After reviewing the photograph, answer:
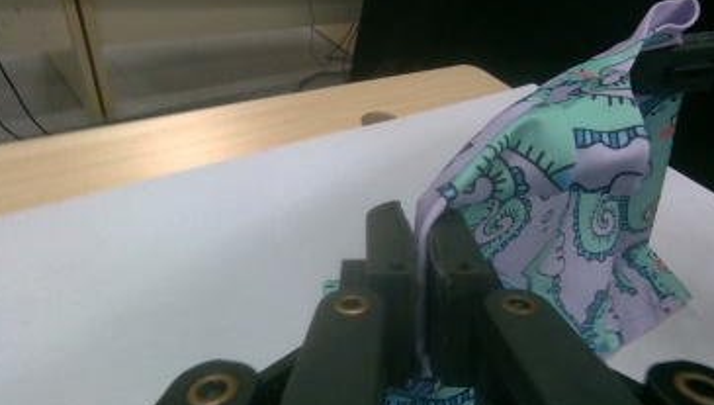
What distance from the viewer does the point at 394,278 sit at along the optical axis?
0.260ft

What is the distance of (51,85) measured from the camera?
4.776 feet

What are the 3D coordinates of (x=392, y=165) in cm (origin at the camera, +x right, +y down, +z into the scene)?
(3.0, -3.2, 36.6)

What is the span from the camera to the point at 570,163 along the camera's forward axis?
0.385 feet

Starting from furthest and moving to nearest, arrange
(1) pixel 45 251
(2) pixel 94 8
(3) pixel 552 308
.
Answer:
(2) pixel 94 8 > (1) pixel 45 251 > (3) pixel 552 308

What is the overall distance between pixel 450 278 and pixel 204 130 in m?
0.353

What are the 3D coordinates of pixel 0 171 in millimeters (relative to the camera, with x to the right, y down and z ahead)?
(-250, -22, 304)

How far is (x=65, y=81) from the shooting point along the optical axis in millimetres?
1479

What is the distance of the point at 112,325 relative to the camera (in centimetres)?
21.5

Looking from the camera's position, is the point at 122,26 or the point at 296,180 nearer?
the point at 296,180

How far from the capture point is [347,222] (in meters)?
0.302

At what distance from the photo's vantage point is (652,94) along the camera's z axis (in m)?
0.213

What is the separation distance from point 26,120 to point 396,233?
1.590 m

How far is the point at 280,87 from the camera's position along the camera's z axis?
177.4cm

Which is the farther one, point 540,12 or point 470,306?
point 540,12

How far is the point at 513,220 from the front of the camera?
137 mm

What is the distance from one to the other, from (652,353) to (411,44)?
51.19 inches

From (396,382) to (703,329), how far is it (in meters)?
0.323

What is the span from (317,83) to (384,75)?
1.543 feet

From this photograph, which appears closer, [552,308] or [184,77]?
[552,308]

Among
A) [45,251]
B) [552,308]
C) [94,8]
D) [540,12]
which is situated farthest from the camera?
[94,8]

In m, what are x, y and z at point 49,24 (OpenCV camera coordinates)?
(-0.807, -0.468, 1.145)

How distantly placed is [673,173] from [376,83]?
354mm
